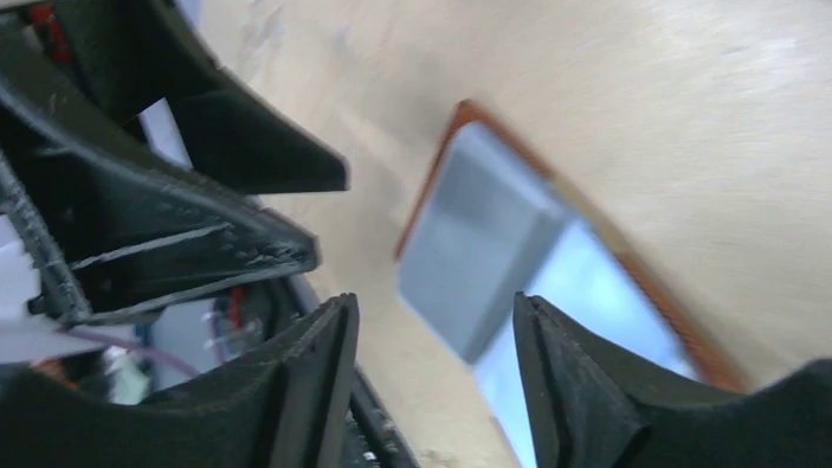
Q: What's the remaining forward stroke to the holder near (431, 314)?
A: around 4 cm
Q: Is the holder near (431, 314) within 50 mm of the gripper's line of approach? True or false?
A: false
